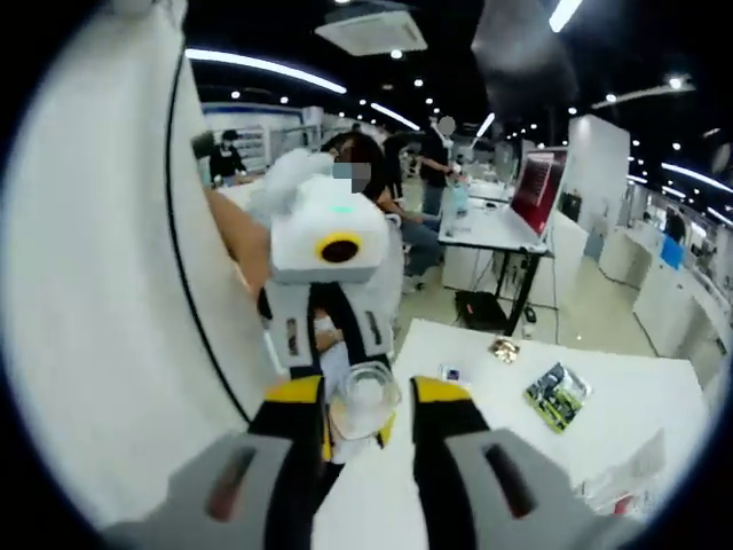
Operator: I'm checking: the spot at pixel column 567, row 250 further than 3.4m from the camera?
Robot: nope
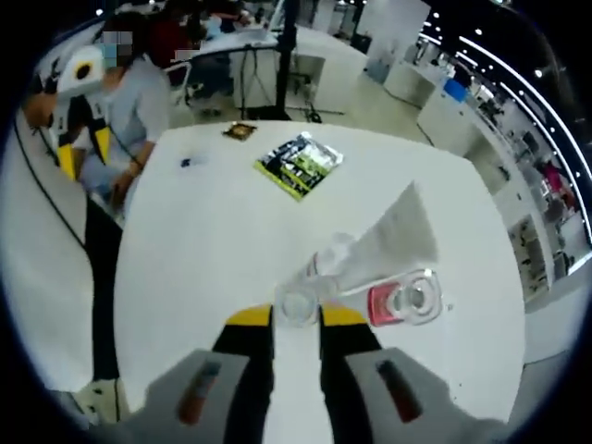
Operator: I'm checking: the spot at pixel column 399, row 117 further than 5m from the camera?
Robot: nope
